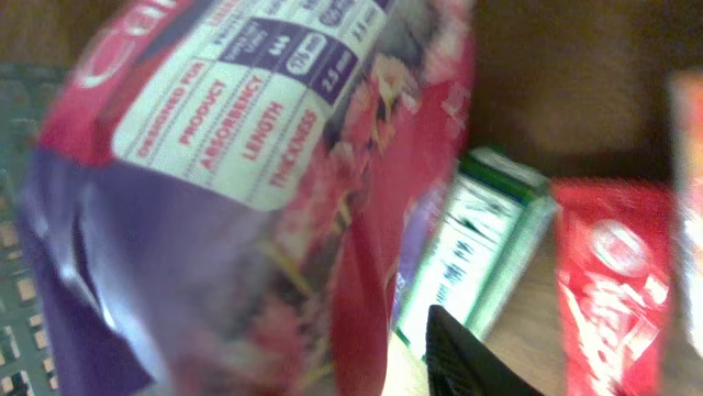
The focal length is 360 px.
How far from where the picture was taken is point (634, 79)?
4.28 inches

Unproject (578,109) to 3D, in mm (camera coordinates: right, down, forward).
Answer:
(77, -30, 121)

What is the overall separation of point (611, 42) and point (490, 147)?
0.051 meters

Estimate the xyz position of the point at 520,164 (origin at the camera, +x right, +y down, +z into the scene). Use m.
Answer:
(0.065, -0.013, 0.138)

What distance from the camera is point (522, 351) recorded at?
0.515ft

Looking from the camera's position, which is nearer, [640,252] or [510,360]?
[640,252]

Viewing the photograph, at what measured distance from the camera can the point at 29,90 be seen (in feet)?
0.872

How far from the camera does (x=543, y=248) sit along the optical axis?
0.140 meters

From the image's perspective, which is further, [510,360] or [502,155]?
[510,360]

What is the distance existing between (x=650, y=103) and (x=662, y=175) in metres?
0.022

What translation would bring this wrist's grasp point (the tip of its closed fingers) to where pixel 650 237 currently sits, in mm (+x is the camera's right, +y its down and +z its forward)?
(97, -21, 18)

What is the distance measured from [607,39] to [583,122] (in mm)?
26

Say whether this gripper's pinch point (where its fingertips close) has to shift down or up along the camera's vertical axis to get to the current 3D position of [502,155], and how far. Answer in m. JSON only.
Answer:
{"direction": "up", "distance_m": 0.051}

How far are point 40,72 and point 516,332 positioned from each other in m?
0.374

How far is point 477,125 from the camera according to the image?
146 mm

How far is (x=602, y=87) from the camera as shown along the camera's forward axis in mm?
114

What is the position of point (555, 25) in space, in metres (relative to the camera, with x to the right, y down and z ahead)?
(0.068, -0.058, 0.119)

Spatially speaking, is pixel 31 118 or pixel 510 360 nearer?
pixel 510 360

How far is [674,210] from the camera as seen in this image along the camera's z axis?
0.108 meters

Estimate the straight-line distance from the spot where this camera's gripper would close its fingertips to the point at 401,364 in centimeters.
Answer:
14.0

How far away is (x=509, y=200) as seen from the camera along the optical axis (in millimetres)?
143

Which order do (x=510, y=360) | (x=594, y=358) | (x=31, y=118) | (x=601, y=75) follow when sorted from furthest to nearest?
(x=31, y=118) > (x=510, y=360) > (x=594, y=358) > (x=601, y=75)

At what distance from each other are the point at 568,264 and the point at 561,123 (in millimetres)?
52

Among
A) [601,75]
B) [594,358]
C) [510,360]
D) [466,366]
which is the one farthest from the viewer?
[510,360]

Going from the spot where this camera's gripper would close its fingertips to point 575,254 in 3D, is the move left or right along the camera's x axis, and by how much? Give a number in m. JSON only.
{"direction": "right", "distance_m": 0.082}

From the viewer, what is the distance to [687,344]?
0.116m

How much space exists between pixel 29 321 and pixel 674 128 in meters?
0.384
